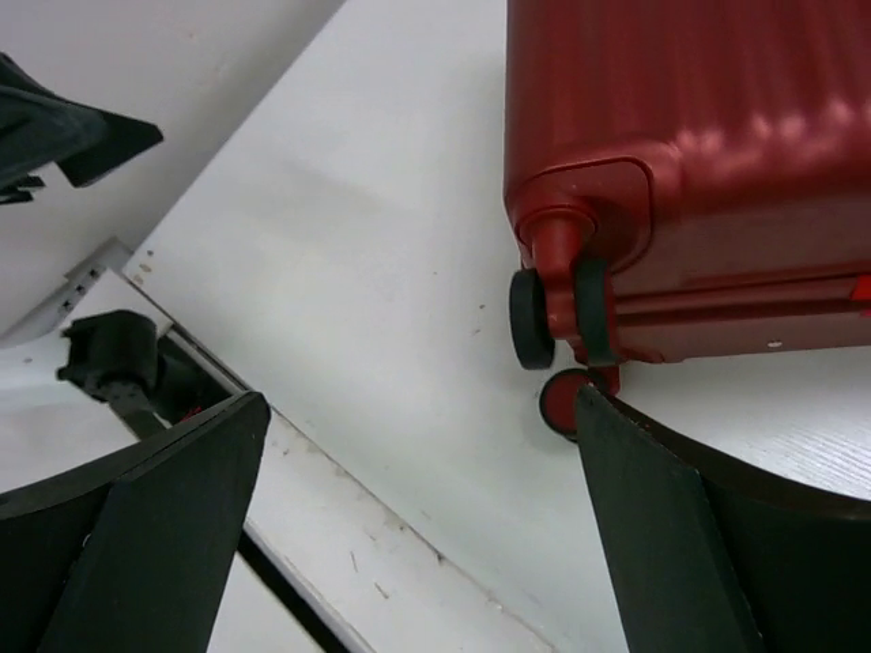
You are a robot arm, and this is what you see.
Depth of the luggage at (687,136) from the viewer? 249 mm.
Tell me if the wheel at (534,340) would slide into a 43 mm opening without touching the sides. Yes.
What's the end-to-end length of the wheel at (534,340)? 52 mm.
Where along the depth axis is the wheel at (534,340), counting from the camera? 274 mm.
